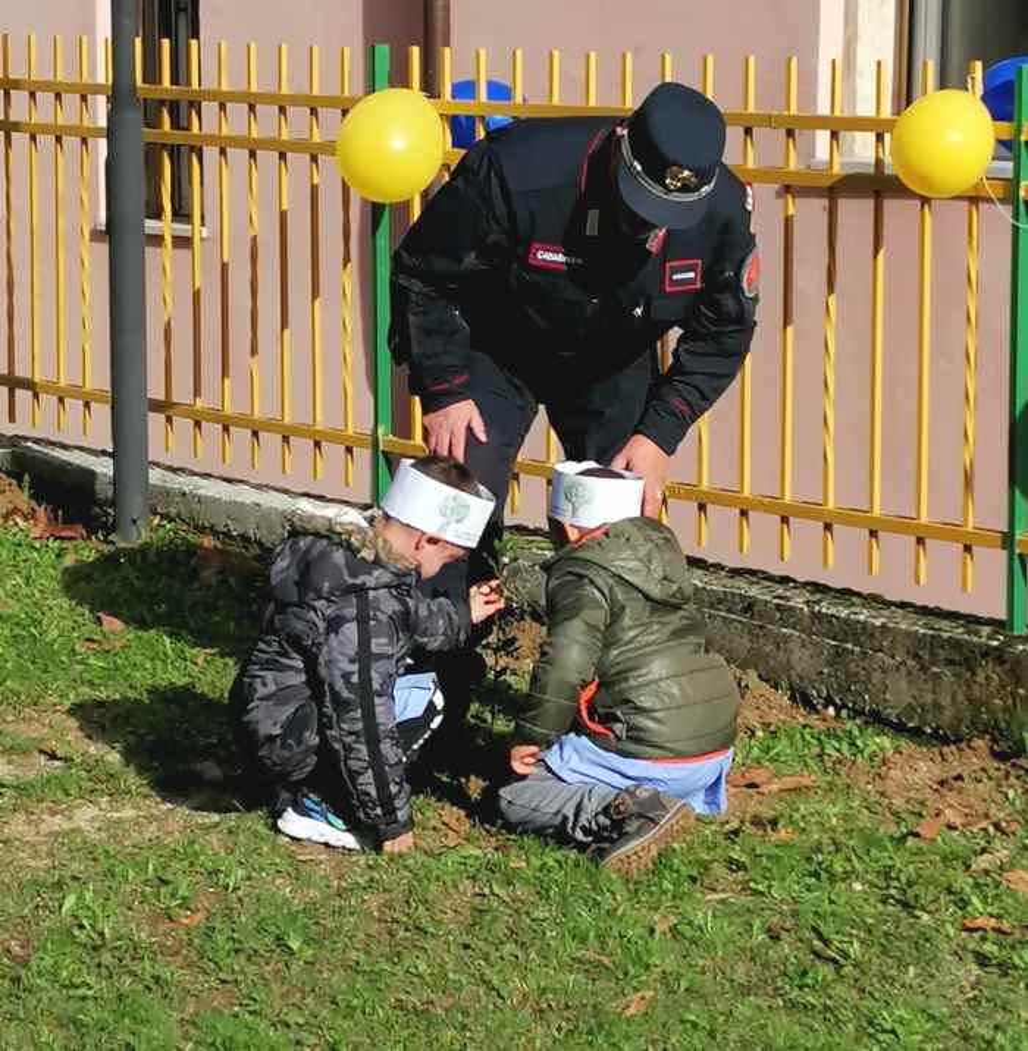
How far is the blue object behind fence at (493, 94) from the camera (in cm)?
796.5
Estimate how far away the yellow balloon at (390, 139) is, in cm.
687.5
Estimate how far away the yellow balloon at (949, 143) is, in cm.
632.8
